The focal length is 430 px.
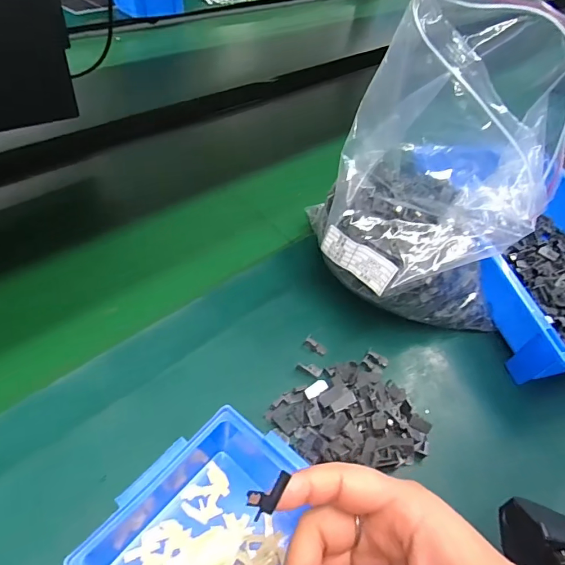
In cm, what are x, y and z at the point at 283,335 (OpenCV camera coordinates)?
(0.1, 4.9, 40.6)

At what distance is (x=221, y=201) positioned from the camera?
552 millimetres

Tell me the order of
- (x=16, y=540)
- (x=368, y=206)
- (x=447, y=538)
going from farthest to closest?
(x=368, y=206) > (x=16, y=540) > (x=447, y=538)

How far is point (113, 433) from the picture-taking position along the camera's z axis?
33.2cm

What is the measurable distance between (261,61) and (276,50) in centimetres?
4.4

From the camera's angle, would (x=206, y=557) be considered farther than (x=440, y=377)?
No

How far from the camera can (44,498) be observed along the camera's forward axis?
30.1cm

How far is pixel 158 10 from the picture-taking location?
0.862 meters

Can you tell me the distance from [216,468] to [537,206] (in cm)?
32.8

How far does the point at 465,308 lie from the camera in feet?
1.401

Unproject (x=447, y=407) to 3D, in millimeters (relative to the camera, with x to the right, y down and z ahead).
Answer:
(151, 115, 396)

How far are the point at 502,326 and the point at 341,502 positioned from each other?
1.016 feet

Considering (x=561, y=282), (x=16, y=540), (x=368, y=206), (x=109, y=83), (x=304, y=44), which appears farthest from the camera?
(x=304, y=44)

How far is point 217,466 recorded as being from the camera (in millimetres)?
330

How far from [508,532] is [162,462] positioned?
215mm

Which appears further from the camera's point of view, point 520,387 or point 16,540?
point 520,387

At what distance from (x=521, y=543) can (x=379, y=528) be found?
0.122m

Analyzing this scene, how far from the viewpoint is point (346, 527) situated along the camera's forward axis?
0.686ft

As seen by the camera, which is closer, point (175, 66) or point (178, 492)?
point (178, 492)

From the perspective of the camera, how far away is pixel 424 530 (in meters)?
0.188

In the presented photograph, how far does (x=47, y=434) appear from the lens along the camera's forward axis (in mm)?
320

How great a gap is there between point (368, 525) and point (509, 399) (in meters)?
0.276

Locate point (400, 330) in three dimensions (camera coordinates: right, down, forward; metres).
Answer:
(0.123, 0.049, 0.443)
